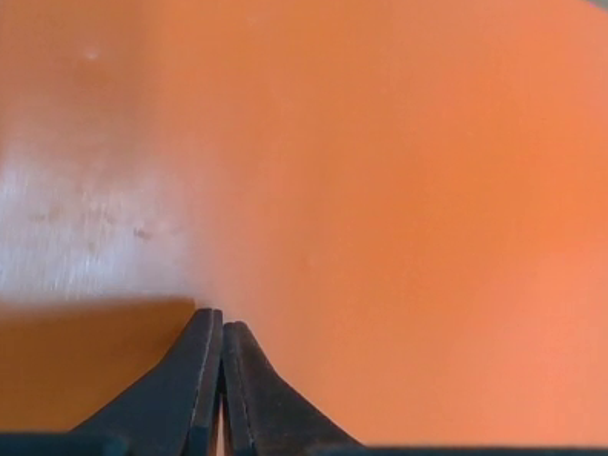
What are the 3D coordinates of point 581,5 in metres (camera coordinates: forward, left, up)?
(0.208, -0.081, 0.065)

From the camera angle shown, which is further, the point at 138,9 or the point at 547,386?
the point at 547,386

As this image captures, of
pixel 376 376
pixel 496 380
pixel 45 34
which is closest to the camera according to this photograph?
pixel 45 34

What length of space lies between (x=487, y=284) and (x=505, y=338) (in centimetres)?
1.9

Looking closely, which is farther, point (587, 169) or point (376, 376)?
point (587, 169)

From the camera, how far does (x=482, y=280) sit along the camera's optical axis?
0.195 meters

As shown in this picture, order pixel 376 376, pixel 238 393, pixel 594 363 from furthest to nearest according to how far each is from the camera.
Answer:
pixel 594 363
pixel 376 376
pixel 238 393

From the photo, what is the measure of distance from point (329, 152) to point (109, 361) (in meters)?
0.071

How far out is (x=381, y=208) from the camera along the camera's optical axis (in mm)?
173

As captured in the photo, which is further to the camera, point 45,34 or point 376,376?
point 376,376

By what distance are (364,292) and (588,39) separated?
10.7 centimetres

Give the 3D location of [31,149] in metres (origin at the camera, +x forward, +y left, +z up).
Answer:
(0.124, 0.053, 0.015)

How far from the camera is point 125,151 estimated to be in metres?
0.135

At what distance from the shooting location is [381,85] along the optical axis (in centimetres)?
17.0

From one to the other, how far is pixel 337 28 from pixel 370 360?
8.3cm

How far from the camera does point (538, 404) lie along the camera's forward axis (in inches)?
8.45

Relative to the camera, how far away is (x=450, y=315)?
0.190 meters

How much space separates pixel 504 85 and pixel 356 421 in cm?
10.1

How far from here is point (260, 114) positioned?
0.497 feet

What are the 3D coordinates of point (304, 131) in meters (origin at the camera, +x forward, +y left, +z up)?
(0.159, 0.000, 0.023)

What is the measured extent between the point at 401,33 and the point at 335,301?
6.9 cm

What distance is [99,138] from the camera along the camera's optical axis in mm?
132

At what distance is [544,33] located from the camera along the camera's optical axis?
200 millimetres
